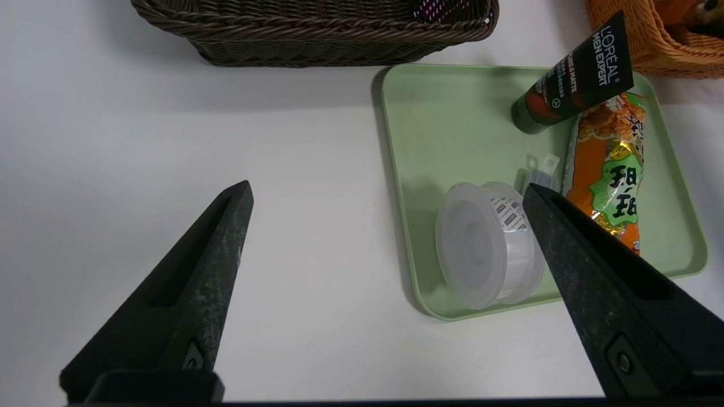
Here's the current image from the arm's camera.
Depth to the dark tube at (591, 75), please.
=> About 13 inches from the camera.
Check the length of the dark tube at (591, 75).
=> 5 inches end to end.
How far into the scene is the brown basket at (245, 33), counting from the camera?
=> That's 10 inches.
